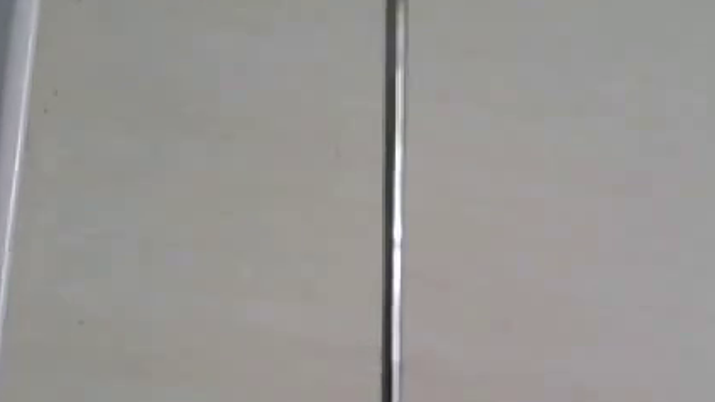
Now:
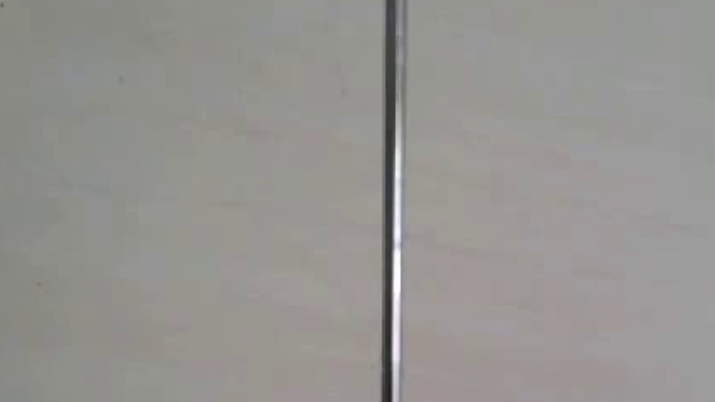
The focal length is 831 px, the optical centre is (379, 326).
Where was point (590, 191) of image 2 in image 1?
[562, 227]
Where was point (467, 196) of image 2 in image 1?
[455, 233]
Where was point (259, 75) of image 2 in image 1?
[275, 135]
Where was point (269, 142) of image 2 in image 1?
[284, 191]
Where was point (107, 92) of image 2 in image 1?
[146, 152]
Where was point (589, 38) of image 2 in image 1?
[553, 98]
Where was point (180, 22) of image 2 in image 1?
[208, 93]
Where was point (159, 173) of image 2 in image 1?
[190, 220]
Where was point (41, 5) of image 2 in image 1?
[91, 82]
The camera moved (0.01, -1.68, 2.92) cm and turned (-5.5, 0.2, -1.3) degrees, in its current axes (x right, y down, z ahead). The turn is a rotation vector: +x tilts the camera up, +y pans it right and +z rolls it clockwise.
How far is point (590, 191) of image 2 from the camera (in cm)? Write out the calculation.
In image 1: (562, 227)
Lens distortion: small
Corrected for the turn = (562, 227) rotated by (5.5, -0.2, 1.3) degrees = (565, 149)
Disparity in y = 149 - 191 = -42 px
Pixels from centre = 149 - 326 = -177 px
Depth = (focal length * move down - pixels from centre * move ahead) / disparity = (831 * (-1.68) - (-177) * 2.92) / (-42) = (-1396.08 - (-516.84)) / (-42) = -879.24 / (-42) = 20.9 cm
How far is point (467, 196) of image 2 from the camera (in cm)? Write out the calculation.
In image 1: (455, 233)
Lens distortion: small
Corrected for the turn = (455, 233) rotated by (5.5, -0.2, 1.3) degrees = (456, 153)
Disparity in y = 153 - 196 = -43 px
Pixels from centre = 153 - 326 = -173 px
Depth = (focal length * move down - pixels from centre * move ahead) / disparity = (831 * (-1.68) - (-173) * 2.92) / (-43) = (-1396.08 - (-505.16)) / (-43) = -890.92 / (-43) = 20.7 cm
